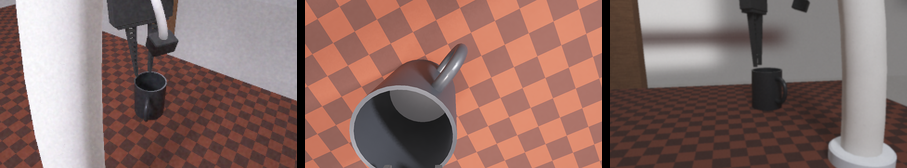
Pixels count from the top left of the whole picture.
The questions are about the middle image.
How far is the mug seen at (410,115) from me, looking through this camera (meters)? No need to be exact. 0.24 meters.
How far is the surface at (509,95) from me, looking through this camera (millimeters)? 240 millimeters.
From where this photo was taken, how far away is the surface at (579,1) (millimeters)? 210 millimeters.
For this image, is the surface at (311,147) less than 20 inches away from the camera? Yes.
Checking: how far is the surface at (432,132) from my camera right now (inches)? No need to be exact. 9 inches.
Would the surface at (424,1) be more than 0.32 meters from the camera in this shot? No.
